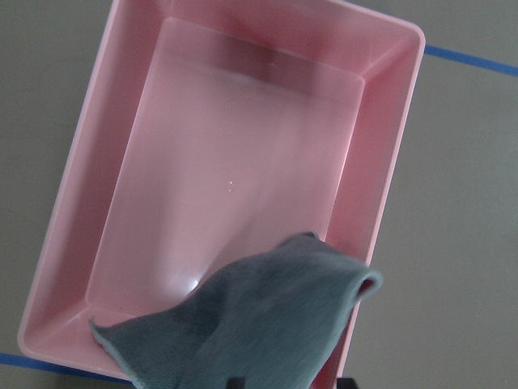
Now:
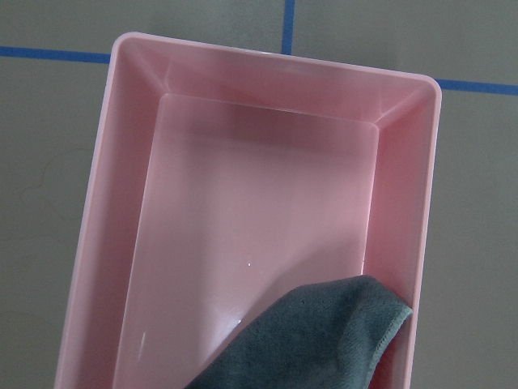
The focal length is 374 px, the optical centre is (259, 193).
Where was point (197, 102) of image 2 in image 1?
[198, 30]
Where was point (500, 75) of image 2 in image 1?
[481, 50]
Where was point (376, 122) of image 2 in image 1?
[363, 74]
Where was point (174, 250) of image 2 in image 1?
[159, 168]
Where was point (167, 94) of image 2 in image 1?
[170, 17]
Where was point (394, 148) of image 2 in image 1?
[376, 97]
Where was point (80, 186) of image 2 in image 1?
[75, 95]
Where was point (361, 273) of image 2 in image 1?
[330, 212]
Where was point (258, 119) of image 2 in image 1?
[254, 56]
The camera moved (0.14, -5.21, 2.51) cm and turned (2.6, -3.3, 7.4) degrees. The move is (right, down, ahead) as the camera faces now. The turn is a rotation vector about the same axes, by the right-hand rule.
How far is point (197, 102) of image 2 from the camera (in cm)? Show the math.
In image 1: (198, 30)
Lens distortion: small
Corrected for the turn = (198, 30) rotated by (-2.6, 3.3, -7.4) degrees = (202, 59)
Shift in y = 59 − 102 = -43 px
Pixels from centre = 59 − 193 = -134 px
Depth = (focal length × move down − pixels from centre × move ahead) ÷ shift = (374 × (-5.21) − (-134) × 2.51) ÷ (-43) = (-1948.54 − (-336.34)) ÷ (-43) = -1612.2 ÷ (-43) = 37.5 cm
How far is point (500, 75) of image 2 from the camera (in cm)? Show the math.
In image 1: (481, 50)
Lens distortion: small
Corrected for the turn = (481, 50) rotated by (-2.6, 3.3, -7.4) degrees = (487, 35)
Shift in y = 35 − 75 = -40 px
Pixels from centre = 35 − 193 = -158 px
Depth = (focal length × move down − pixels from centre × move ahead) ÷ shift = (374 × (-5.21) − (-158) × 2.51) ÷ (-40) = (-1948.54 − (-396.58)) ÷ (-40) = -1551.96 ÷ (-40) = 38.8 cm
